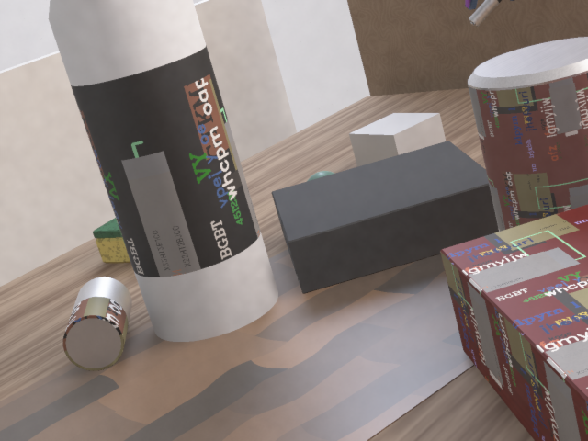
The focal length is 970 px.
Prompt: What distance is the block at (396, 136) from the camera at?
Response: 0.720 m

Prompt: Give me the range from the camera to the box at (384, 214).
Response: 0.554 m

Prompt: What's the depth to the battery at (98, 324)?
Response: 0.528 m

Prompt: Is the point at (18, 5) less than 1.4 m from the camera?
Response: no

Prompt: What's the distance from my viewpoint to the point at (521, 123)?
Response: 0.449 m

Prompt: What's the as-the-crow-flies distance from the block at (396, 136) to the battery at (98, 324)?
Response: 0.289 m

Prompt: Tell me if the point at (374, 227) is beyond 0.89 m from the camera.
Response: no

Prompt: Is the point at (578, 330) in front of the point at (88, 157), as seen from the camera?
Response: yes

